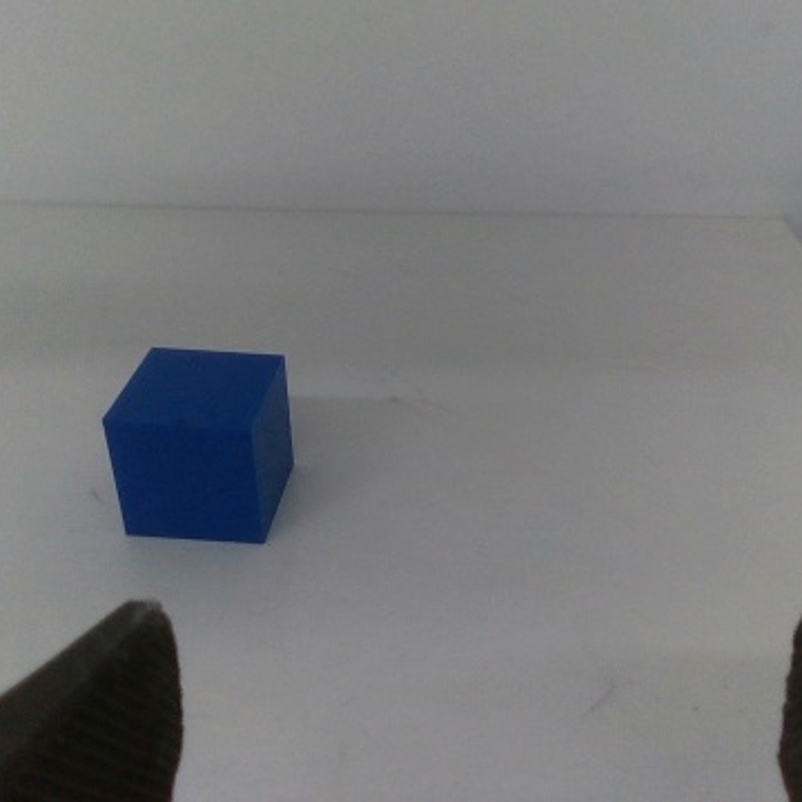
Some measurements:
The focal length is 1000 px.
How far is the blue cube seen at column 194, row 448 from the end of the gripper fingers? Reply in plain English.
About 23.5 centimetres.
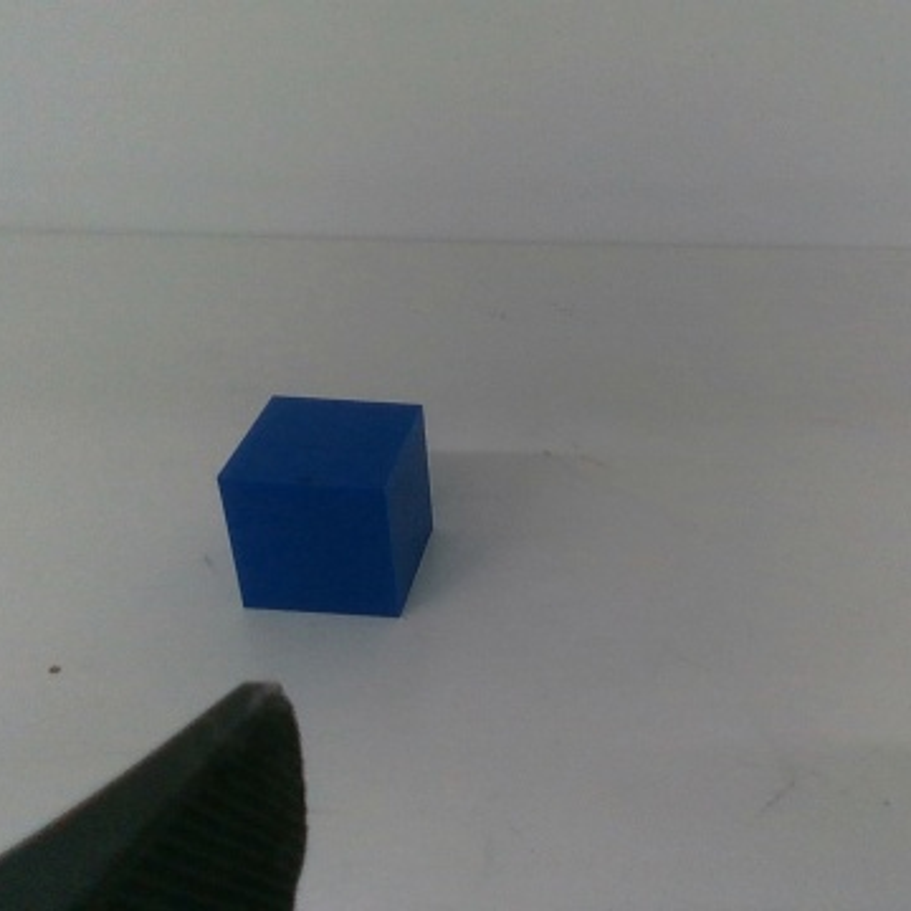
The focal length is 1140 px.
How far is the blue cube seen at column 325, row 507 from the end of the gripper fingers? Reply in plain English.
About 23.4 centimetres.
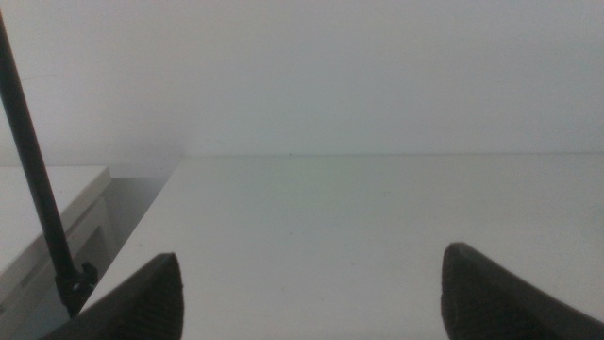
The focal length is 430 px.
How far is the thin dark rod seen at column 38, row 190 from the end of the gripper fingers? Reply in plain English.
About 43.6 centimetres.
